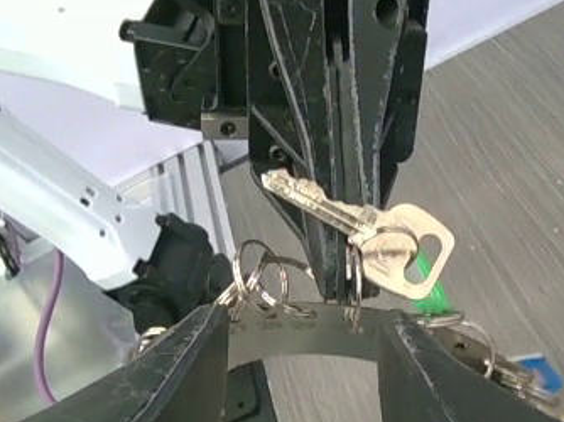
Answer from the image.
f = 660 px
- Question for the scene: gripper goes 0.04 m ahead in its facing direction — is the toothed silvery key at [389, 238] still beyond it?
- nope
- Which way should the end effector shift to line up with the toothed silvery key at [389, 238], left or right?
- I'd say right.
